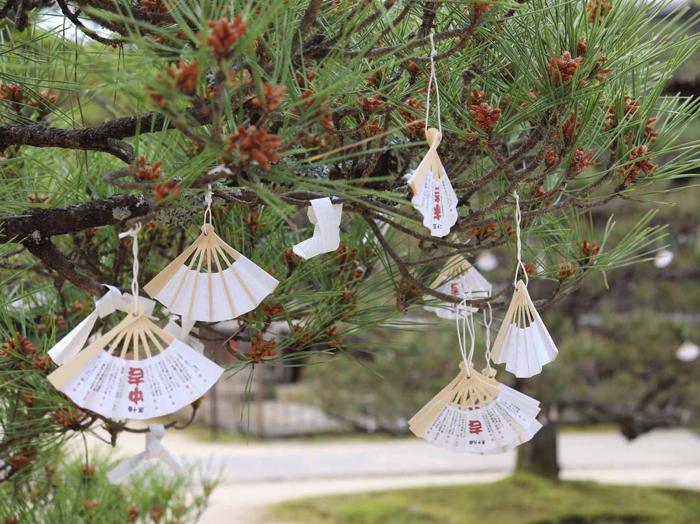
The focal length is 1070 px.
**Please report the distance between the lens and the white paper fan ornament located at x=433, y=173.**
The distance between the lens and the white paper fan ornament located at x=433, y=173 is 95.0 cm.

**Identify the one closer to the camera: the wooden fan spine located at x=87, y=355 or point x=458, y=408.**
For the wooden fan spine located at x=87, y=355 versus point x=458, y=408, closer to the camera is the wooden fan spine located at x=87, y=355.

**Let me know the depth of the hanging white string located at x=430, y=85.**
The z-distance from the camera to the hanging white string located at x=430, y=85 is 92.2 cm.

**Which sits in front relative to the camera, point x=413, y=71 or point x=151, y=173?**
Of point x=413, y=71 and point x=151, y=173, nearest the camera position is point x=151, y=173.

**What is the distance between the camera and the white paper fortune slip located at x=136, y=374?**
Measured from the camera, the white paper fortune slip located at x=136, y=374 is 88.4 cm away.

